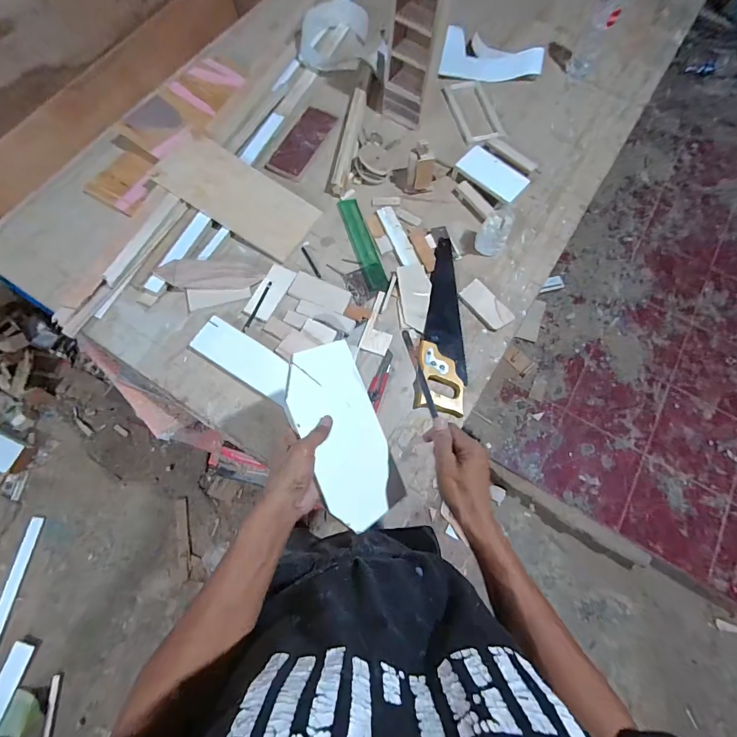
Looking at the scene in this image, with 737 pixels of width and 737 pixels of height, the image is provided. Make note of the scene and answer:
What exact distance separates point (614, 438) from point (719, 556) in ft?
1.529

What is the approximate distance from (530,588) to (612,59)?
5.024ft

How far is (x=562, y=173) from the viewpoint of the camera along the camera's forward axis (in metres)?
0.950

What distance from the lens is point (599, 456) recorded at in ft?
4.275

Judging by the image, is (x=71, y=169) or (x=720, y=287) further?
(x=720, y=287)

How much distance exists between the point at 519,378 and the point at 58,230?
1437mm

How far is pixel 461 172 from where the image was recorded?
36.30 inches

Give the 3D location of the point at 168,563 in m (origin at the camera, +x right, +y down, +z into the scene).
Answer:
(-0.716, 0.697, 1.320)

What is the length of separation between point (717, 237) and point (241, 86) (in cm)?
207.4

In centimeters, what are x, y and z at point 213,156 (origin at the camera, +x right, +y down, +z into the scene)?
(-36.4, -49.7, 86.4)

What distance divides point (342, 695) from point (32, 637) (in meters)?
1.683

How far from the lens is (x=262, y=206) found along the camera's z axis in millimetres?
866

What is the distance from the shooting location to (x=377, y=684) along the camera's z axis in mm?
237

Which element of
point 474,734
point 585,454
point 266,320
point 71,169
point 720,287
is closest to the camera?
point 474,734

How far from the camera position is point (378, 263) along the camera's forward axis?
0.848m

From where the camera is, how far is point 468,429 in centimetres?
130.9

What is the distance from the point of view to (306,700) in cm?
20.7

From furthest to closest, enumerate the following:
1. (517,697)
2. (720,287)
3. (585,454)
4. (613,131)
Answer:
(720,287), (585,454), (613,131), (517,697)

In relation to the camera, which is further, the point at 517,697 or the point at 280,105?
the point at 280,105

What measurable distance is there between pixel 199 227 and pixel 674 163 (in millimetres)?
2250

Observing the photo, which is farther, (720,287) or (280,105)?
(720,287)

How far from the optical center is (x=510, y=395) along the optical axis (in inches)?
54.02

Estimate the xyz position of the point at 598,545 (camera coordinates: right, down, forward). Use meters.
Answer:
(0.777, 0.597, 1.245)
